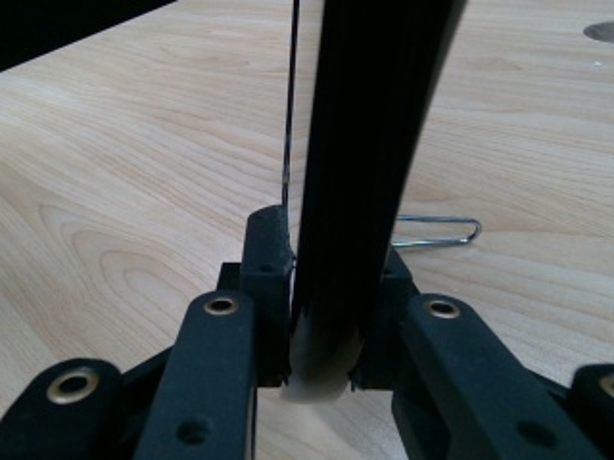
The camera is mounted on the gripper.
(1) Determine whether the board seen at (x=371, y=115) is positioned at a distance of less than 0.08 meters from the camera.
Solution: yes
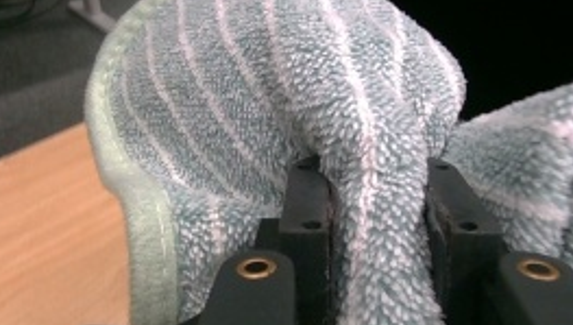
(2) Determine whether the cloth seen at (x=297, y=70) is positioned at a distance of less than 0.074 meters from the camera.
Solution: no
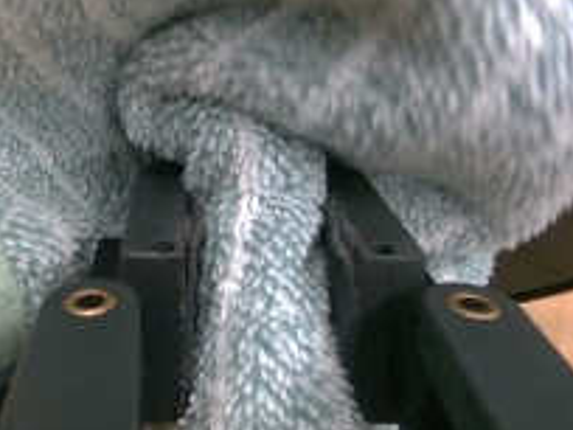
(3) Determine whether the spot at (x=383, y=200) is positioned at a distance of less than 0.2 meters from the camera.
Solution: yes
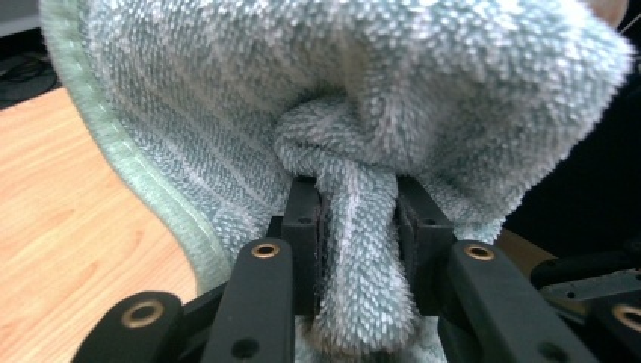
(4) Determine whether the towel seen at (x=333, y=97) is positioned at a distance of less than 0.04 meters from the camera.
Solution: no
